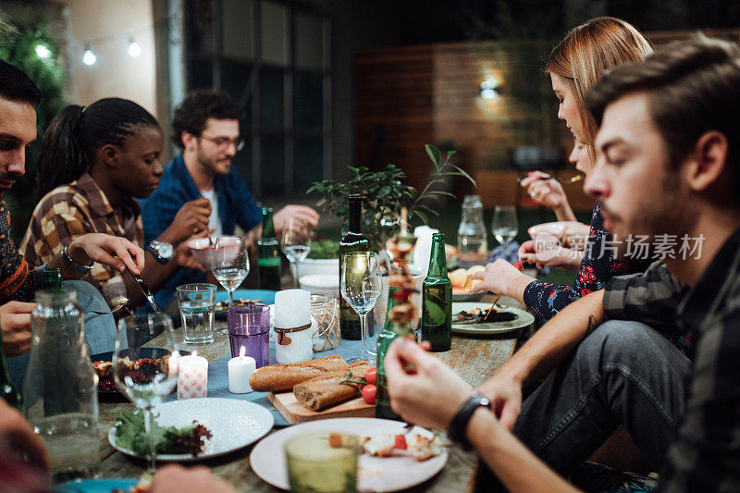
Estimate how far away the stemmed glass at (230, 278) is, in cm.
179.7
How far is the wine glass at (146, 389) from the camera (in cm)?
95.6
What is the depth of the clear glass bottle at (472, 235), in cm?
283.6
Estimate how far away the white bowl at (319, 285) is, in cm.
206.6
